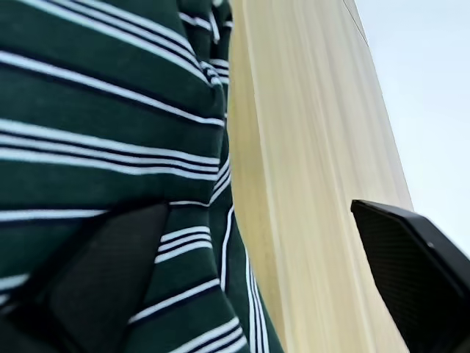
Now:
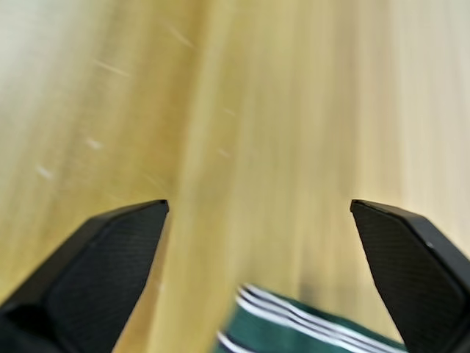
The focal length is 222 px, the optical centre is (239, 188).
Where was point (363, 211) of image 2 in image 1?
on the gripper
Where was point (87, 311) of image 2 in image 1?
on the gripper
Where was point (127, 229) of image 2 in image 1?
on the gripper
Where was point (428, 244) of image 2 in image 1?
on the gripper
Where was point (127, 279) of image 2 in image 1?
on the gripper
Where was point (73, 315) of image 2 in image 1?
on the gripper
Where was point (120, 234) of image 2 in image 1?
on the gripper
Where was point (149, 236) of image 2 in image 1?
on the gripper
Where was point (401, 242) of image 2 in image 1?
on the gripper
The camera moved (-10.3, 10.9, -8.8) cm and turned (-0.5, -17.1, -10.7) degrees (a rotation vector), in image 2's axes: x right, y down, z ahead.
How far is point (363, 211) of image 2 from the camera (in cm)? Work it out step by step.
Match in image 1: it moves with the camera, so can't triangulate
Estimated depth ≈ 8.8 cm
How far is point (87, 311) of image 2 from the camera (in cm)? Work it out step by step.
Match in image 1: it moves with the camera, so can't triangulate
Estimated depth ≈ 5.3 cm
